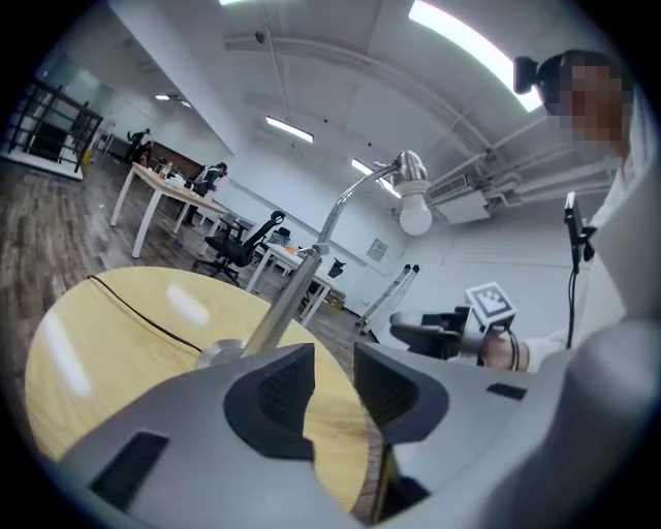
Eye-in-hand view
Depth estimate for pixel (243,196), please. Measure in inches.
Pixel (243,196) sits about 160.1 in away.
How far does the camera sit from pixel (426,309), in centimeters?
It's 257.3 cm away.
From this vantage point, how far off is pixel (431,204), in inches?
Somewhere near 118.3 in.
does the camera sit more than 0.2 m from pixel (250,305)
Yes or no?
yes
